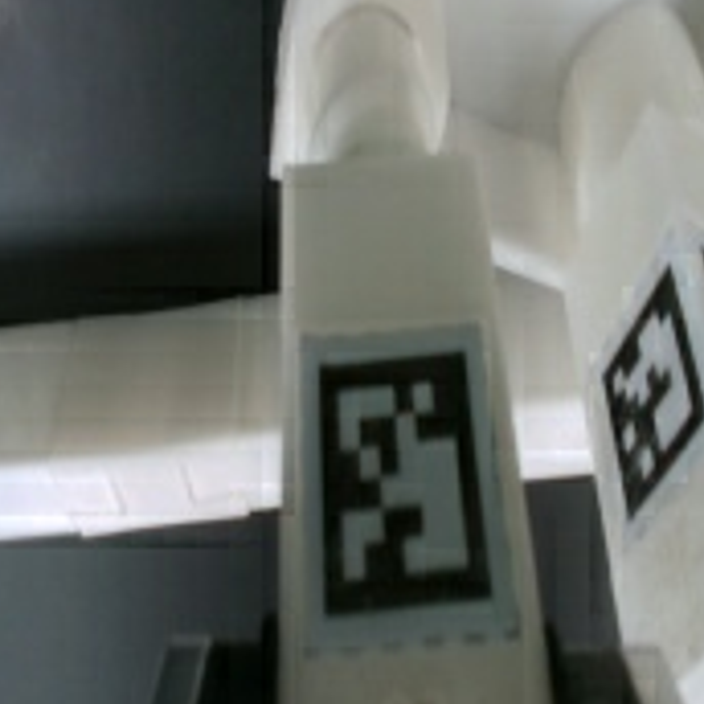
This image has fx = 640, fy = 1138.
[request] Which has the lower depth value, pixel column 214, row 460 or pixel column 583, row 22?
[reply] pixel column 583, row 22
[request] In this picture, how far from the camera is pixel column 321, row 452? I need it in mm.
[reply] 73
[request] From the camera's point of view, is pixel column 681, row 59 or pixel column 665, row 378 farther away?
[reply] pixel column 681, row 59
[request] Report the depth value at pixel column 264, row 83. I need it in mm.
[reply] 164
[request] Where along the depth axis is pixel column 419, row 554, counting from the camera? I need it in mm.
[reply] 69
